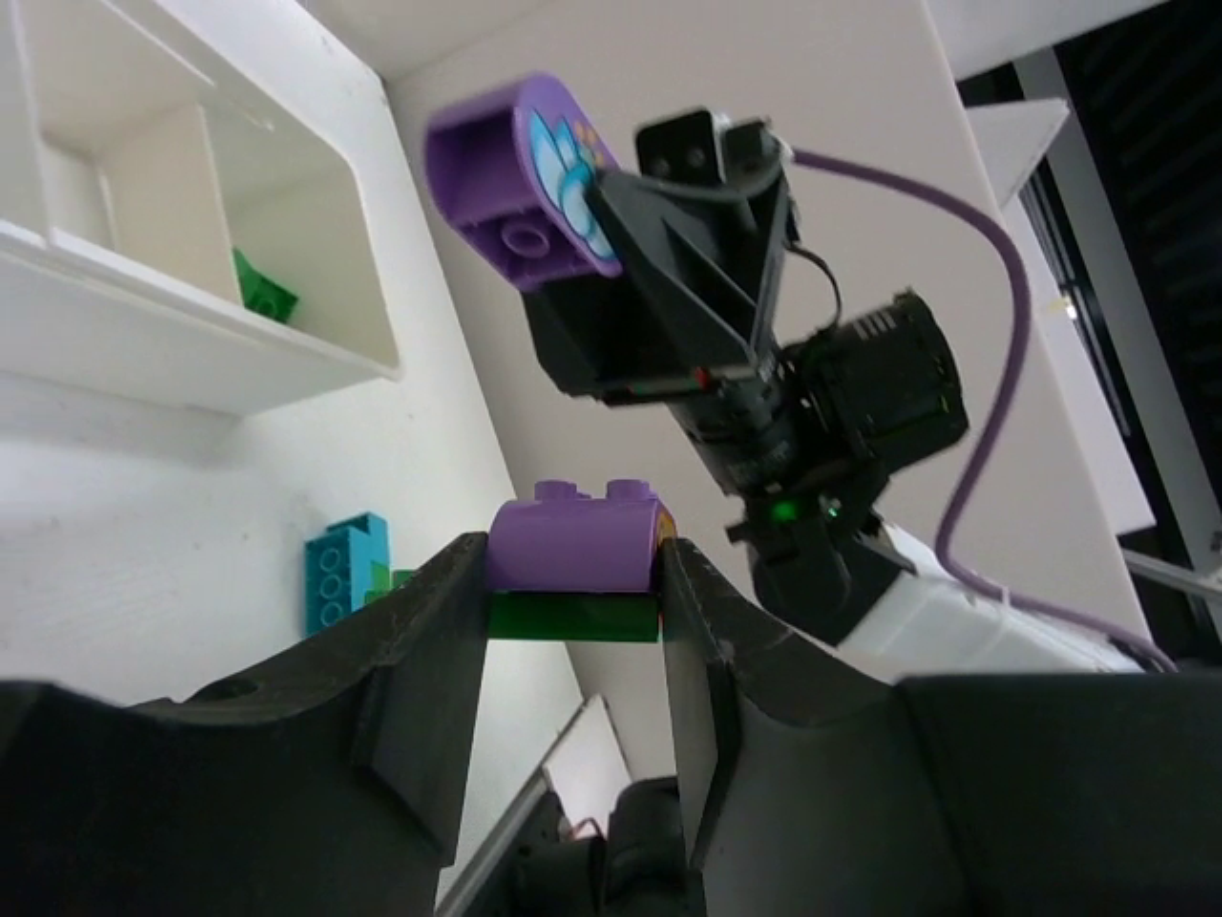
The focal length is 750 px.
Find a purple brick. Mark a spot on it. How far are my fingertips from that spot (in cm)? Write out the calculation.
Where the fingertips would meet: at (585, 550), depth ~ 14.9 cm
Purple brick: at (562, 539), depth ~ 14.5 cm
Ahead = object depth - fingertip depth = 14.5 - 14.9 = -0.4 cm
Right of the fingertips ~ -0.4 cm
Down from the fingertips ~ -0.3 cm
Distance = sqrt(ahead**2 + right**2 + down**2) = sqrt((-0.4)**2 + (-0.4)**2 + (-0.3)**2) = 0.6 cm
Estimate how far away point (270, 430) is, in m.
0.43
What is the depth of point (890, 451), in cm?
34.4
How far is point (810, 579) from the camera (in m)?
0.35
